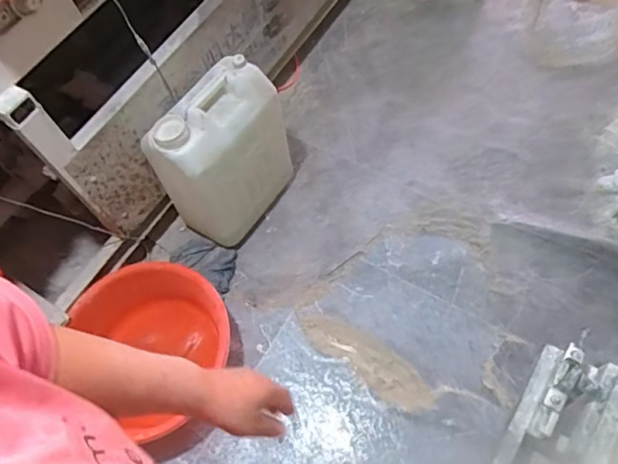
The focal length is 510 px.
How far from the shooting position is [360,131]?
66.90 inches

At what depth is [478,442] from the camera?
119.4 centimetres

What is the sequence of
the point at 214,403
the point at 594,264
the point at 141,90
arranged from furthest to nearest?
the point at 594,264 → the point at 141,90 → the point at 214,403

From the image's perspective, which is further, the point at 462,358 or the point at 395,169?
the point at 395,169

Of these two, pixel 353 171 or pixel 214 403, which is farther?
pixel 353 171

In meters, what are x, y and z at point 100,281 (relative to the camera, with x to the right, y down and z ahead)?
(-0.535, 0.126, 1.317)

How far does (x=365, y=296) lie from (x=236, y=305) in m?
0.356

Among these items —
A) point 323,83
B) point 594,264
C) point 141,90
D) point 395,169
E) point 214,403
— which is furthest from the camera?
point 323,83

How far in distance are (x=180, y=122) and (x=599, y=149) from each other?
4.051 feet

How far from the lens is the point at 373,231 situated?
4.868ft

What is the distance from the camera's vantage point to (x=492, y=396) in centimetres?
122.3

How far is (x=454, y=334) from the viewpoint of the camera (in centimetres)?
130.4

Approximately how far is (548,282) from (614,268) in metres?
0.183

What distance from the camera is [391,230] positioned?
1487 mm

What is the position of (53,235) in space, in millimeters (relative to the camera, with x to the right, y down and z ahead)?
(-771, 11, 1548)

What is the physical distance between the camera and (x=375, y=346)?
132.9 centimetres

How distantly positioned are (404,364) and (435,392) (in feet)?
0.321

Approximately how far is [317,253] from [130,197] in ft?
1.735

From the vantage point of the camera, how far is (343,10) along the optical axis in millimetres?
2039

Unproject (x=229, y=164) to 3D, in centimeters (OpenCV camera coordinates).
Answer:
(-18.7, -16.1, 121.6)

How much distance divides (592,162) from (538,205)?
22.6 centimetres

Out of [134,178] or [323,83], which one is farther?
[323,83]

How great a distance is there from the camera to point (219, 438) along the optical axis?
1.248 meters
